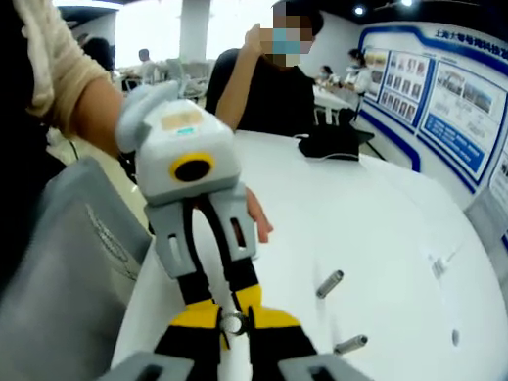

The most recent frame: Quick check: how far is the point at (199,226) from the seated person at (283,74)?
A string stretched from the point at (199,226) to the seated person at (283,74) would measure 56.4 centimeters.
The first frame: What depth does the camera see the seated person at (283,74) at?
The seated person at (283,74) appears at a camera distance of 60.8 centimeters.
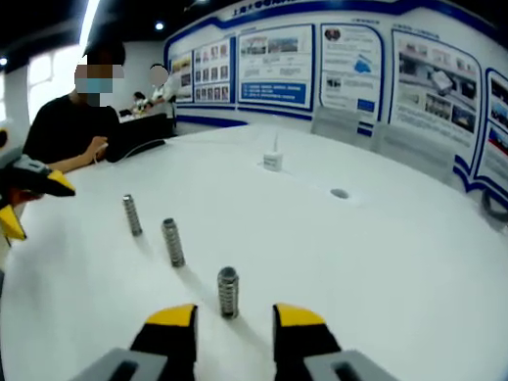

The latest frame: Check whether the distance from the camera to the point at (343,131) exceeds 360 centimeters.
No
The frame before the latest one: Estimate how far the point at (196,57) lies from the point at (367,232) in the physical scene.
Going straight from the point at (367,232) to the point at (196,57) covers 475.8 centimeters.
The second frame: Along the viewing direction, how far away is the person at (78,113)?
The depth at the person at (78,113) is 47.7 centimeters.
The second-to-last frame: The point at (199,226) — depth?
The picture puts the point at (199,226) at a depth of 32.2 centimeters.
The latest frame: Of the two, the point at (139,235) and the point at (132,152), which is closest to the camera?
When the point at (139,235) and the point at (132,152) are compared by distance to the camera, the closer is the point at (139,235).
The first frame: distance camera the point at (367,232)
The point at (367,232) is at a depth of 37.3 centimeters.
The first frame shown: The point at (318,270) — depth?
The point at (318,270) appears at a camera distance of 28.7 centimeters.
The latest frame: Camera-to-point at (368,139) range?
The camera's distance to the point at (368,139) comes out to 176.7 centimeters.
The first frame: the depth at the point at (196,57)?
As far as I can tell, the point at (196,57) is 373.7 centimeters from the camera.
